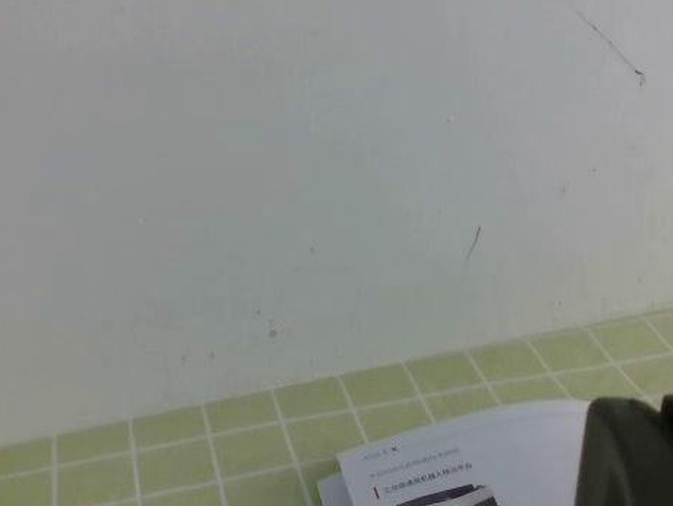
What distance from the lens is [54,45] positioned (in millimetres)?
436

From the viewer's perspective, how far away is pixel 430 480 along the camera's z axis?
0.489 meters

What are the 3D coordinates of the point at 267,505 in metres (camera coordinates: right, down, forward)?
(-0.040, 0.144, 0.504)

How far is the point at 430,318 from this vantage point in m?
0.615

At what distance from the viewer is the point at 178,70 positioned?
0.465m

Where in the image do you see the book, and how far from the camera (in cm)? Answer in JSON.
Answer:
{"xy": [426, 505], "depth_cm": 47.5}

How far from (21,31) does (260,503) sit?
0.940ft

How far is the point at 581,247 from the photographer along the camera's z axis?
2.062ft

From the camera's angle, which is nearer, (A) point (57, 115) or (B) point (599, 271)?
(A) point (57, 115)

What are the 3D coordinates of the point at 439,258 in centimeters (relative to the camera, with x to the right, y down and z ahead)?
(6.9, 0.4, 59.1)

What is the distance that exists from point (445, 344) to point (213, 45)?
281 mm

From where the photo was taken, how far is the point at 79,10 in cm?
43.1

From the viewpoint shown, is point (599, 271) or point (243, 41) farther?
point (599, 271)

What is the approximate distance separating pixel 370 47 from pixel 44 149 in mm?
188

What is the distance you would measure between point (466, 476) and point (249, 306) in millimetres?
170

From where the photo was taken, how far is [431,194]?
0.563 metres

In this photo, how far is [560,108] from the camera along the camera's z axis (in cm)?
56.2
